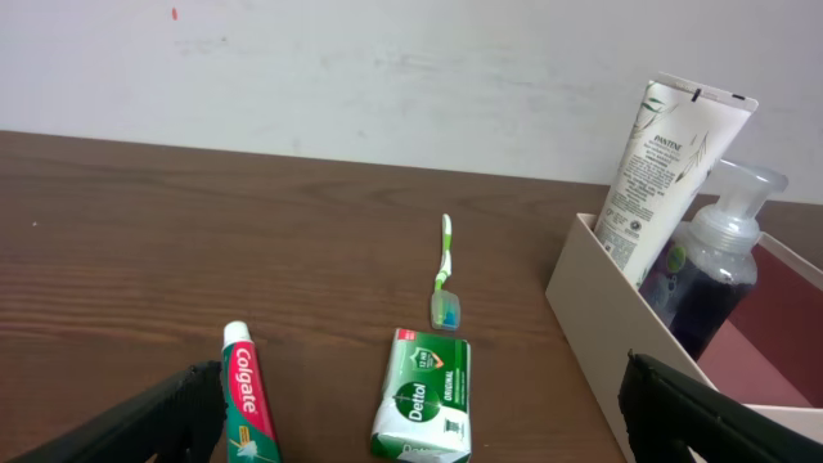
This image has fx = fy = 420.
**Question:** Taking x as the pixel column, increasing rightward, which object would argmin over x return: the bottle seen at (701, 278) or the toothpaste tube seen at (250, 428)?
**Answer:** The toothpaste tube.

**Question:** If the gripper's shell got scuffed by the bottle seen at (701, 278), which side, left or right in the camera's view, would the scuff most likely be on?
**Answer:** Right.

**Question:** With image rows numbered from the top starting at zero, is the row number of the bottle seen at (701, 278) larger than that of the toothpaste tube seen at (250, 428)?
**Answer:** No.

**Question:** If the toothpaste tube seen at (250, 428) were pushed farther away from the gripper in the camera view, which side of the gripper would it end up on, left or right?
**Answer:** Left.

